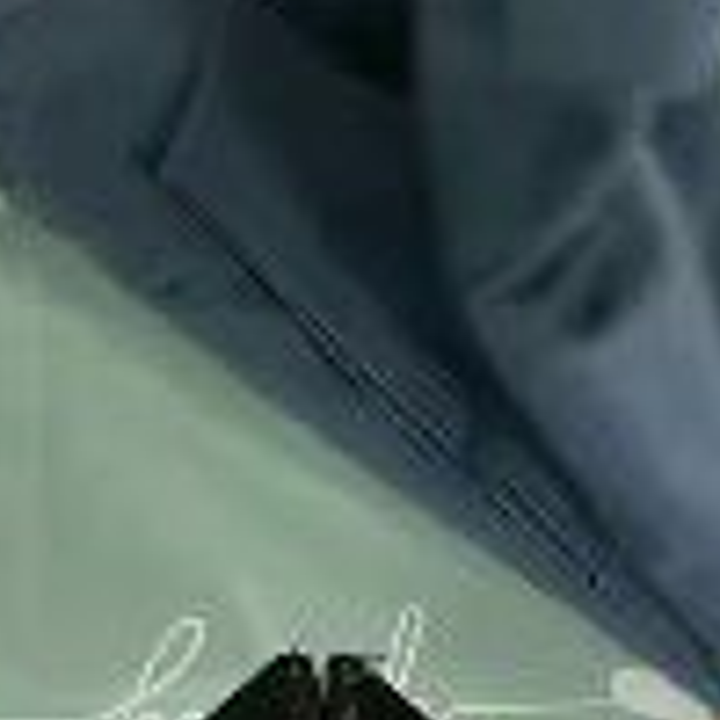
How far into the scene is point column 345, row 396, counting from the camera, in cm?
43.1 cm.
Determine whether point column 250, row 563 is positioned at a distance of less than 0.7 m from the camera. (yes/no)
Yes.
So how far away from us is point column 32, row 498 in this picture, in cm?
37.3 cm.
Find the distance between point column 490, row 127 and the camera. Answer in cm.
43.7 cm.
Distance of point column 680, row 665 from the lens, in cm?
49.0 cm.
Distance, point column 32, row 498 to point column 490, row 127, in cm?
14.9 cm.
